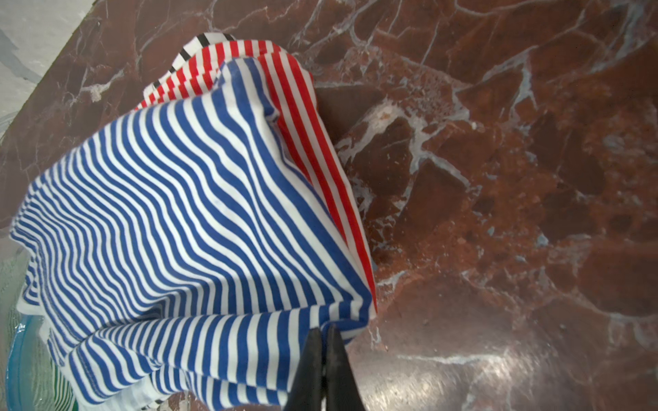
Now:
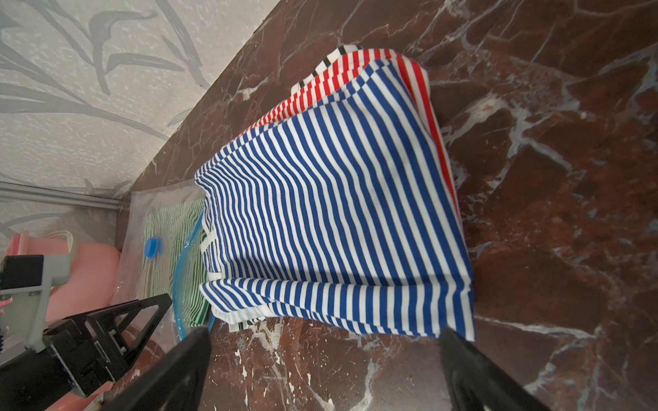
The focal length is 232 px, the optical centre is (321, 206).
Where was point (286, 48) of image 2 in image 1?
[142, 30]
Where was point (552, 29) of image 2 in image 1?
[437, 27]
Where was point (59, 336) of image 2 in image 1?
moved
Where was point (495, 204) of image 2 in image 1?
[404, 228]
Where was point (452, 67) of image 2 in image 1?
[344, 67]
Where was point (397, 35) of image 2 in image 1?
[278, 21]
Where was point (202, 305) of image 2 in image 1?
[70, 396]
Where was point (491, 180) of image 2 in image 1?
[397, 200]
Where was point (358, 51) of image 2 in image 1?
[223, 43]
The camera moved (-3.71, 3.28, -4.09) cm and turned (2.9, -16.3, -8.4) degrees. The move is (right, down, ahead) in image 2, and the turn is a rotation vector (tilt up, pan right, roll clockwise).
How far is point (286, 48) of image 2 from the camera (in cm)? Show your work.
Same point in image 1: (142, 30)
Lens distortion: small, but non-square pixels can throw off triangulation
Depth ≈ 34.5 cm
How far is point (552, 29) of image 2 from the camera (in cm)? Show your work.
Same point in image 1: (437, 27)
Lens distortion: small, but non-square pixels can throw off triangulation
Depth ≈ 16.6 cm
